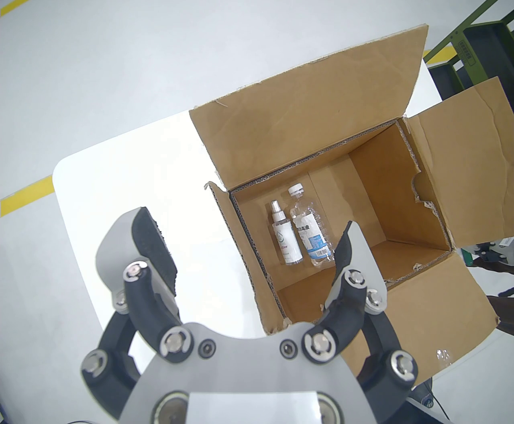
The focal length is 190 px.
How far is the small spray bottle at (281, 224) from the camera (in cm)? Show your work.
Physical size ≈ 14.1 cm
Endpoints: (273, 200), (295, 264)
Size in pixels = √((295 - 273)² + (264 - 200)²) = 68 px
Depth = focal length · physical size / size in pixels = 190 · 14.1 / 68 = 39.4 cm
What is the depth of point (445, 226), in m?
0.288
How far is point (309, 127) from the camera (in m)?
0.245
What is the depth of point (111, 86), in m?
1.057
